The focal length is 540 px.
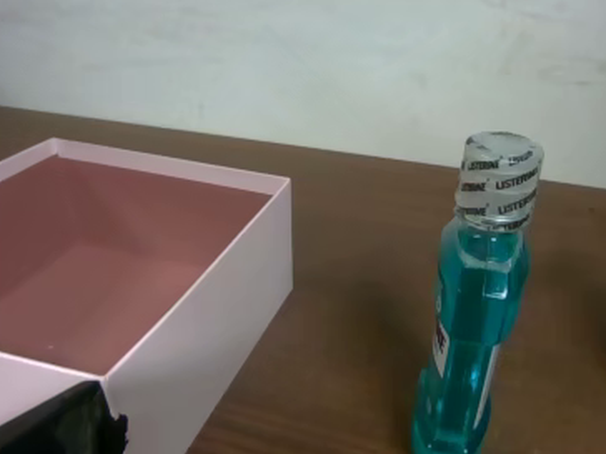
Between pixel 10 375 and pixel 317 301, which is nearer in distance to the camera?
pixel 10 375

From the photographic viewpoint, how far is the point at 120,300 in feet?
1.334

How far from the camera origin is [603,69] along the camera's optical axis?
508mm

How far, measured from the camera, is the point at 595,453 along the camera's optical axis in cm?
28.3

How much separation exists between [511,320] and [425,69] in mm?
414

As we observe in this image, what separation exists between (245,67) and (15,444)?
0.596 metres

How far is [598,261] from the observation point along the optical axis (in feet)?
1.458

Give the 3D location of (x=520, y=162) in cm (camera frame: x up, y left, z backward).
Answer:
(2.4, -8.1, -19.2)

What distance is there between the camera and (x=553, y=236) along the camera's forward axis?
48.1 centimetres

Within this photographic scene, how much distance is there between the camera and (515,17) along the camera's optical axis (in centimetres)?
51.3

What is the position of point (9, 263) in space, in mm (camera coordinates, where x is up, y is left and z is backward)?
(-26, 207, -412)

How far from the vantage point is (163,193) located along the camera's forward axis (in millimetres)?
409

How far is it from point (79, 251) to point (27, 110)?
39.5cm

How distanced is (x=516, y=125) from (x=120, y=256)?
0.416m

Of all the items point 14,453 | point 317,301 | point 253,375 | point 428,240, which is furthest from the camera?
point 428,240

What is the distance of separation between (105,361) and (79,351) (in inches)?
0.82

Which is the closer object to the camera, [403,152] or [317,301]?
[317,301]

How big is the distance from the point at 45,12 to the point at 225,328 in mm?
552

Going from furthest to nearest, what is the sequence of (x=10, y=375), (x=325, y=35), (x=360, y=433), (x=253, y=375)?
(x=325, y=35), (x=253, y=375), (x=360, y=433), (x=10, y=375)

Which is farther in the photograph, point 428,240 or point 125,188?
point 428,240

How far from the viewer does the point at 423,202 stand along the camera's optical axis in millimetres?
540

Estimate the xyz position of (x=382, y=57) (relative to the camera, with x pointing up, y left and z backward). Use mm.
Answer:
(185, -87, -577)

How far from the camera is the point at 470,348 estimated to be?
21.9 centimetres
